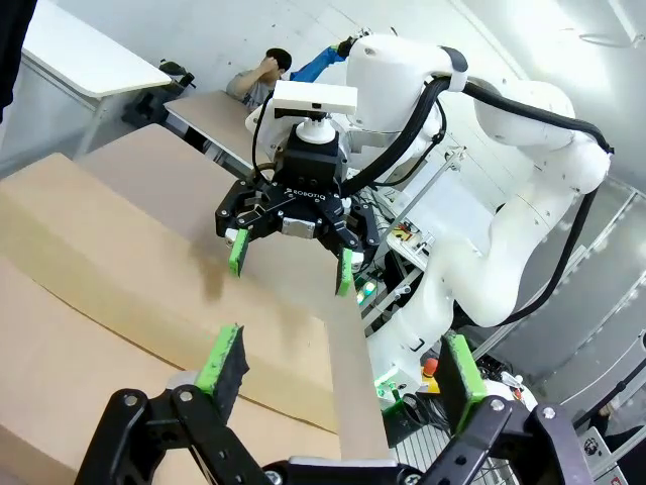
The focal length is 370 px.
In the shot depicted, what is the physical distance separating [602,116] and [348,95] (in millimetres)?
3405

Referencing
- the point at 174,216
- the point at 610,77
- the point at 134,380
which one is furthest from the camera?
the point at 610,77

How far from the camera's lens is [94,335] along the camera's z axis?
0.639 ft

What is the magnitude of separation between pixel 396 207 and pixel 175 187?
172.8cm

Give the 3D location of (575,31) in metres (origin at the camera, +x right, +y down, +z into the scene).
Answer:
(1.850, -1.582, 1.880)

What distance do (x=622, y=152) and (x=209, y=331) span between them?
3.749 metres

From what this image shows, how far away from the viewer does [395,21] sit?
2796 millimetres

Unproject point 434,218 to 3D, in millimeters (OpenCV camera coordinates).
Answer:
(623, -164, 1982)

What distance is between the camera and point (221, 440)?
8.1 centimetres

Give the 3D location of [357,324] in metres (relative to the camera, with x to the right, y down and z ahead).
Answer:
(0.059, 0.130, 0.611)

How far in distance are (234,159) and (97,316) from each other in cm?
153.7

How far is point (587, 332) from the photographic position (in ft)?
7.327

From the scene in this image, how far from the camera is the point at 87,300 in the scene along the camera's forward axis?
21.2 centimetres

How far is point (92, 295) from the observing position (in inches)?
8.56

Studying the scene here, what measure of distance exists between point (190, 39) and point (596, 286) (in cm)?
406.9

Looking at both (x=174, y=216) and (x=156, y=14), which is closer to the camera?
(x=174, y=216)

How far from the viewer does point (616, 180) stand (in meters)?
2.533

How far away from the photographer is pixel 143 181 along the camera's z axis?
23.09 inches

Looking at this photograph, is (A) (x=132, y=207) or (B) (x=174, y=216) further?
(B) (x=174, y=216)

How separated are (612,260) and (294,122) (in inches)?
121.52

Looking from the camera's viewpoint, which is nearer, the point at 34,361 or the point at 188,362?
the point at 34,361

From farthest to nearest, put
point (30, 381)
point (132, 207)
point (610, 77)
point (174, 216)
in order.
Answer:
1. point (610, 77)
2. point (174, 216)
3. point (132, 207)
4. point (30, 381)

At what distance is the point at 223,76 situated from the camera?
301.1 centimetres
